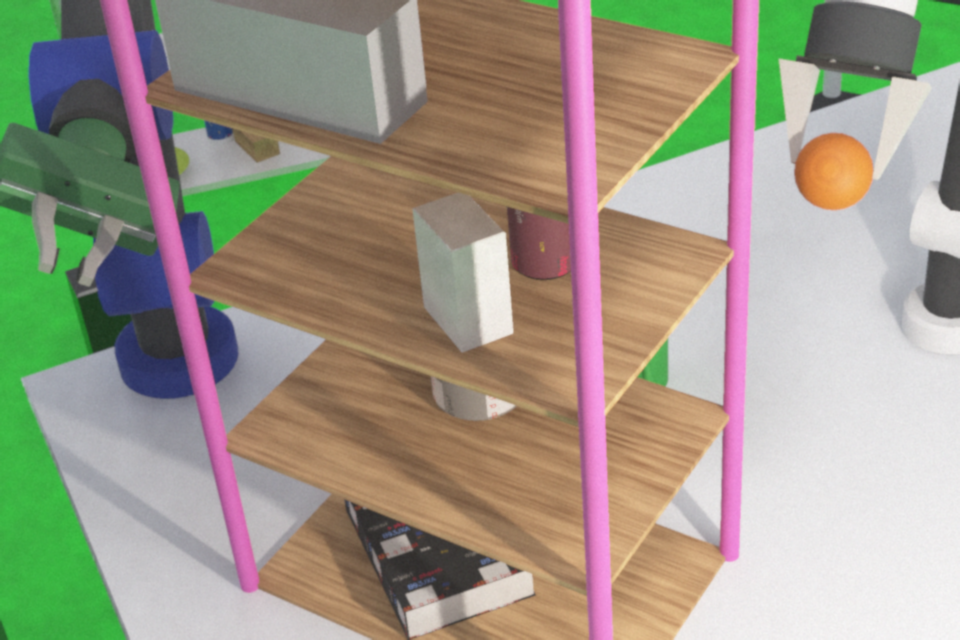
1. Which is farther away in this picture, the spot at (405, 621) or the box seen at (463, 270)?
spot at (405, 621)
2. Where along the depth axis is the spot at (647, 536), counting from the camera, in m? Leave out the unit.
1.48
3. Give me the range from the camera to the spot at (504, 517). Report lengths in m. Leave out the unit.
1.28
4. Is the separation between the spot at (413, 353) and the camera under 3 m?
Yes.
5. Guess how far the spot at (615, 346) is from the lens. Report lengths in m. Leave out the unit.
1.17
